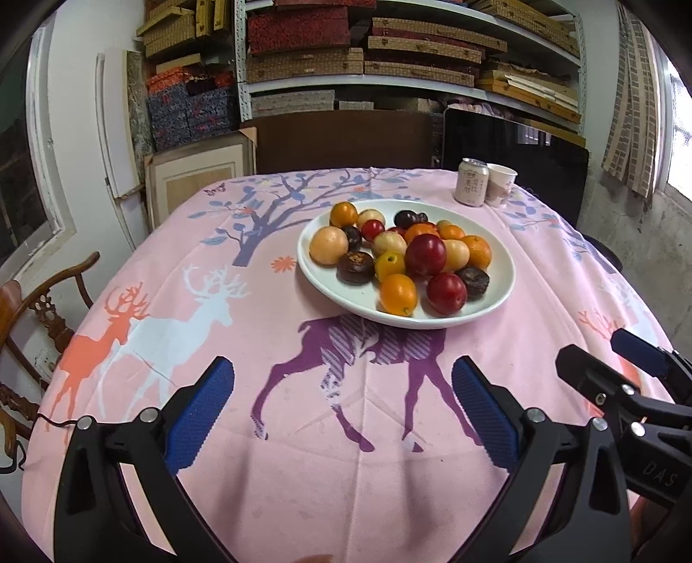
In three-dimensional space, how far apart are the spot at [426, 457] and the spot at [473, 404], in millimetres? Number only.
98
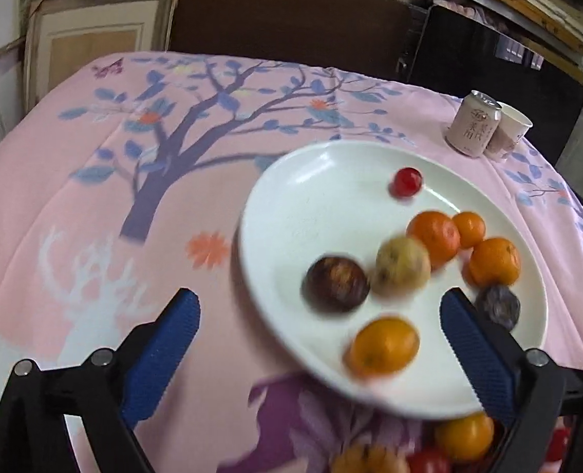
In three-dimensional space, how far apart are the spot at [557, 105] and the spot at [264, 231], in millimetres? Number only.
1544
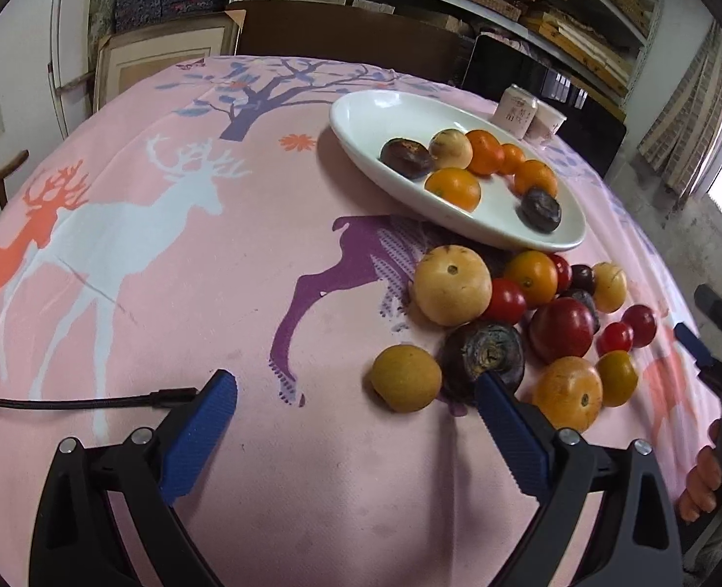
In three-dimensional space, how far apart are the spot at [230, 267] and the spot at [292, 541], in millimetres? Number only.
131
